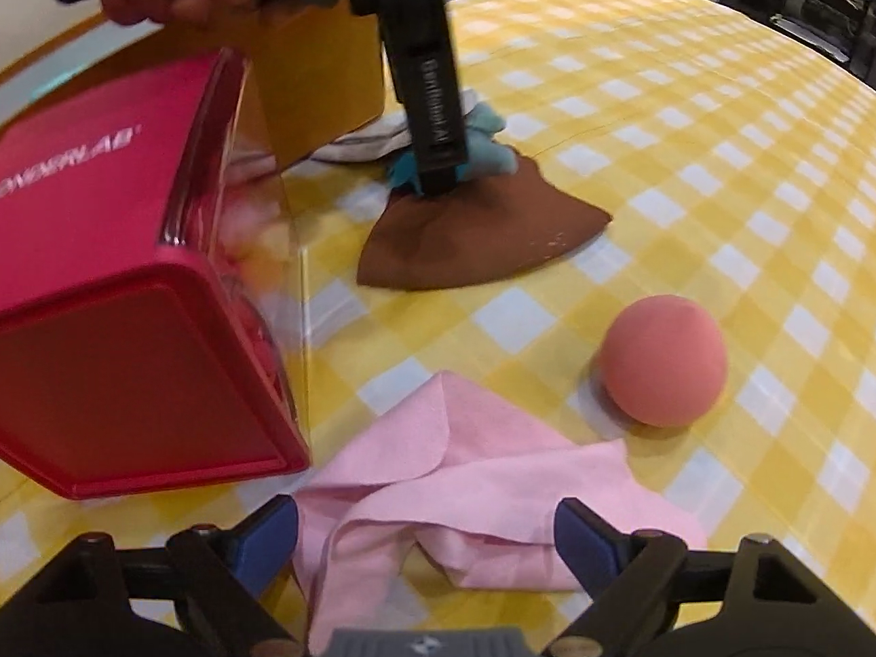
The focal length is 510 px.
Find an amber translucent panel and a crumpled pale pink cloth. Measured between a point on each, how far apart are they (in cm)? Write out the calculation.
Amber translucent panel: pixel (320, 77), depth ~ 26.0 cm
Crumpled pale pink cloth: pixel (435, 470), depth ~ 15.9 cm
Gap across the image ~ 22.1 cm
Depth gap = 26.0 - 15.9 = 10.1 cm
Total distance = sqrt(gap across the image**2 + depth gap**2) = sqrt(22.1**2 + 10.1**2) = 24.3 cm
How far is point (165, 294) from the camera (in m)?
0.098
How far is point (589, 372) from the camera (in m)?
0.211
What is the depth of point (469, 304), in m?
0.230
